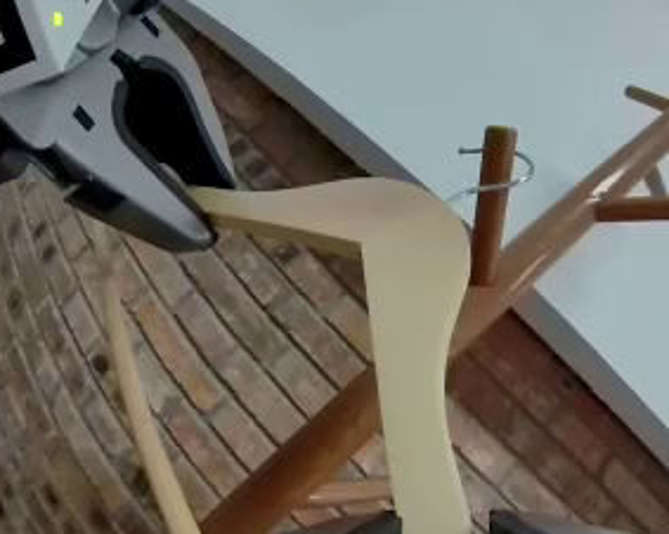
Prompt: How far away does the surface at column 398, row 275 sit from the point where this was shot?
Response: Roughly 130 millimeters from the viewpoint.

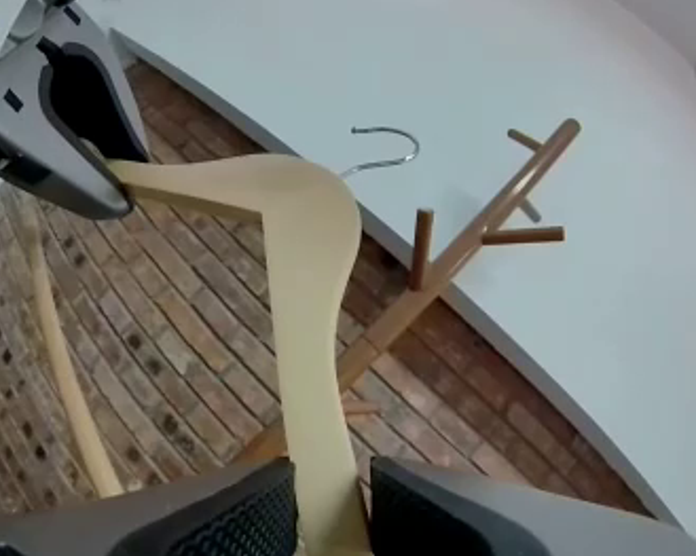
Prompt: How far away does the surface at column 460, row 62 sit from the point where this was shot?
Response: Roughly 674 millimeters from the viewpoint.

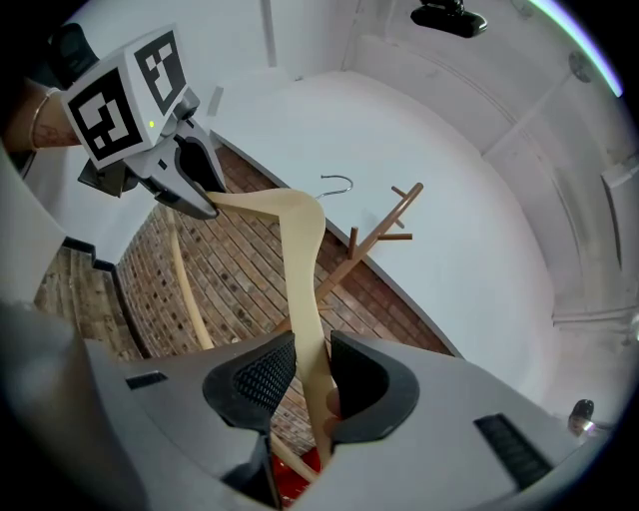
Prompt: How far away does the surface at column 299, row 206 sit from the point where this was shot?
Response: Roughly 135 millimeters from the viewpoint.

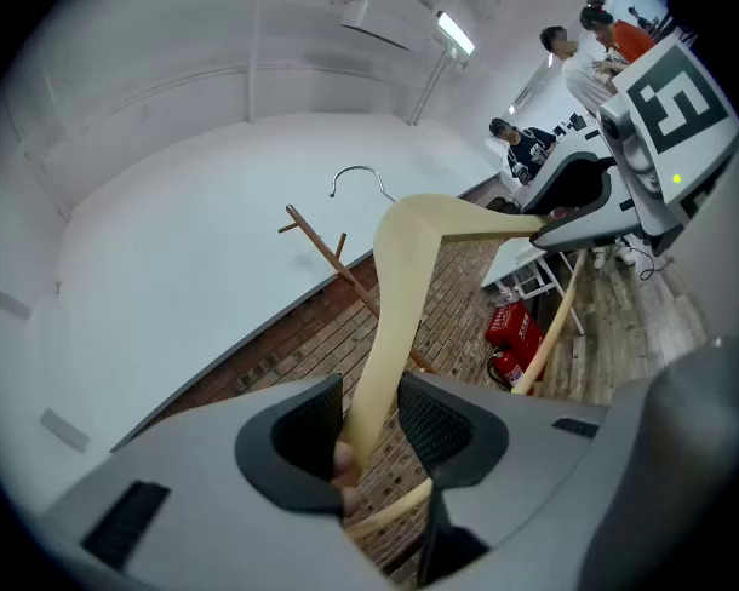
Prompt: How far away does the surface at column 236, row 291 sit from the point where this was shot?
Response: Roughly 620 millimeters from the viewpoint.

